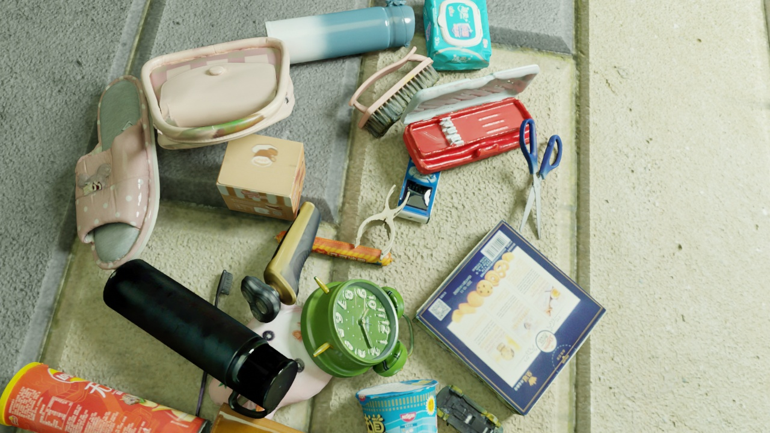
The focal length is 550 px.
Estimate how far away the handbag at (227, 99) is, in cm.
68.4
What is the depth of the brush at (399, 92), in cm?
79.6
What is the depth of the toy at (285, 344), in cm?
67.0
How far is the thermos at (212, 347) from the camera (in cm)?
63.7
